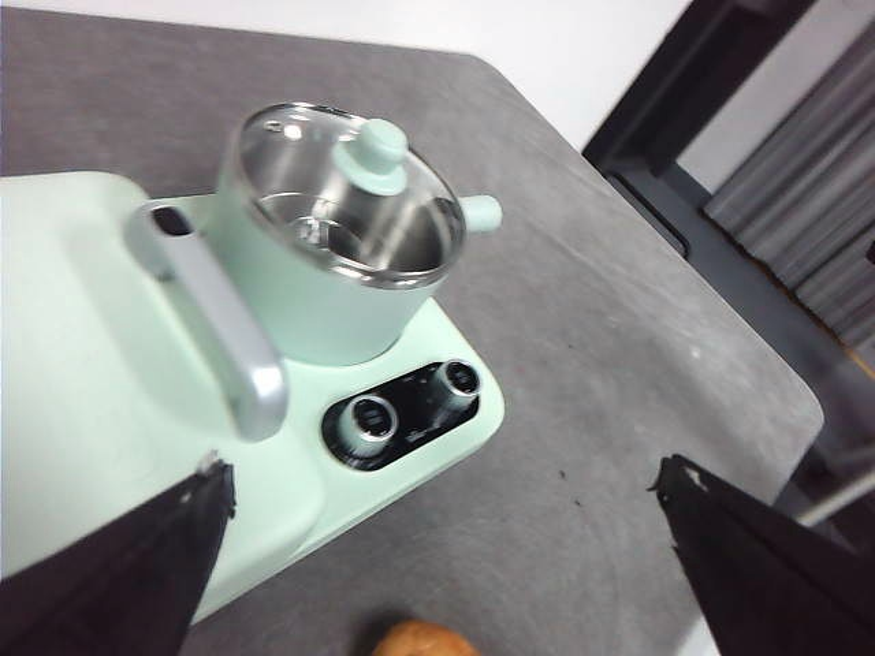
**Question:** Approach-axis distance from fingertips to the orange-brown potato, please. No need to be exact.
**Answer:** approx. 17cm

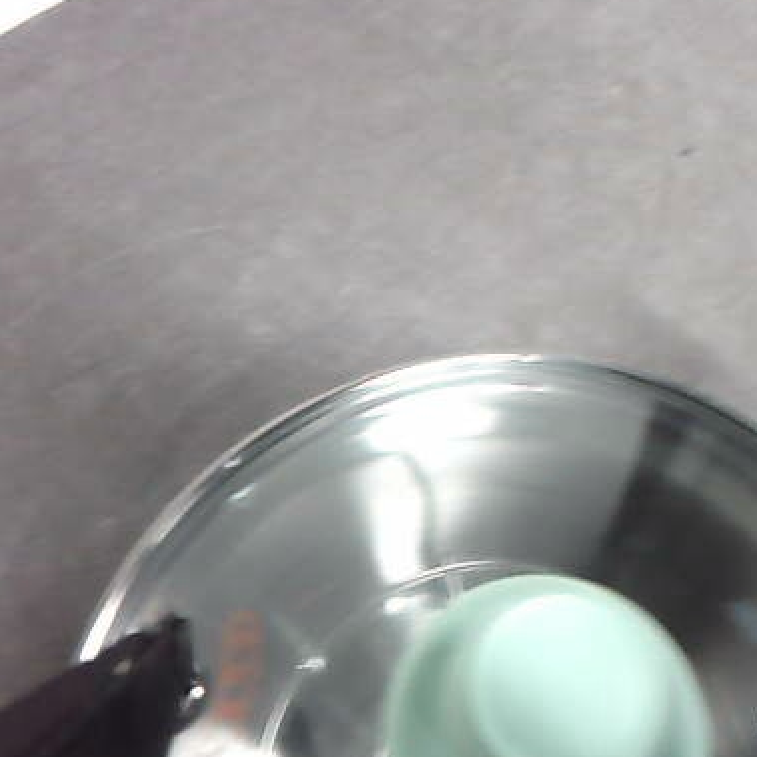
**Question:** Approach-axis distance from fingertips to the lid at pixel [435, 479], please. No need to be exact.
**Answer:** approx. 8cm

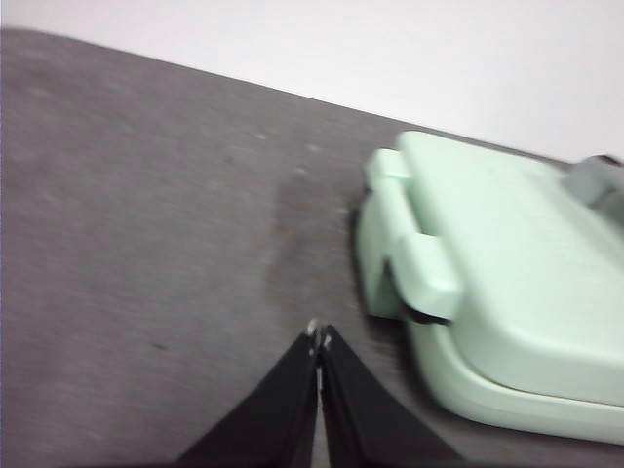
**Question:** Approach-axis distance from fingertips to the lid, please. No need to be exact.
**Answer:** approx. 14cm

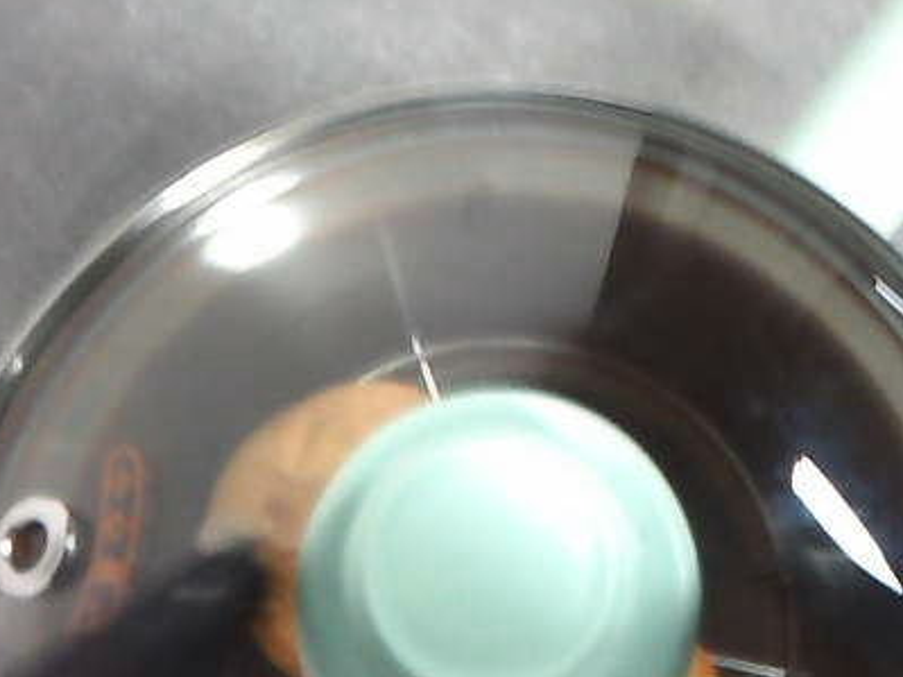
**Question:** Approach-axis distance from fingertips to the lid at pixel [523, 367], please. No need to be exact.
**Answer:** approx. 6cm

